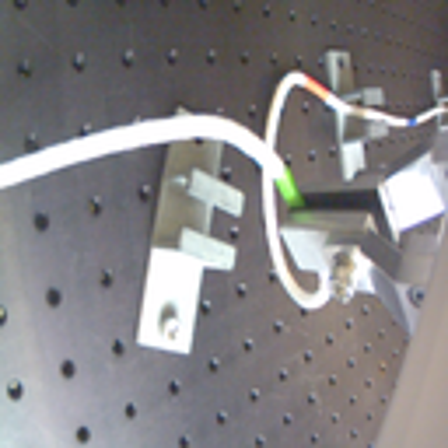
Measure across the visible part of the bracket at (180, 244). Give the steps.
Actual span: about 3.8 cm
Edges: (152, 240), (231, 253)
Apparent span = sqrt((231 - 152)^2 + (253 - 240)^2) = 80 px
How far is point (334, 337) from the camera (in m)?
0.258
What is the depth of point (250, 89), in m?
0.212
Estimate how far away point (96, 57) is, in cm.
15.7
